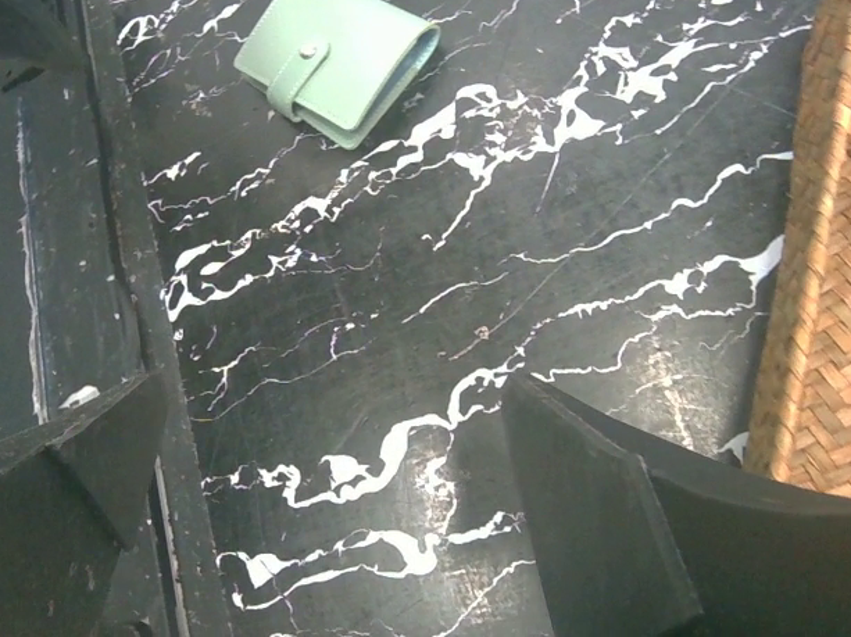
Question: Distance from the jaw tips to the sage-green card holder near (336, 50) along the approach axis?
Answer: 237 millimetres.

Question: Sideways distance, fingertips to the sage-green card holder?
Answer: Right: 3 millimetres.

Question: If we only count the gripper's forward direction, how far is the woven tray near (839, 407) from the fingertips?
Answer: 26 millimetres.

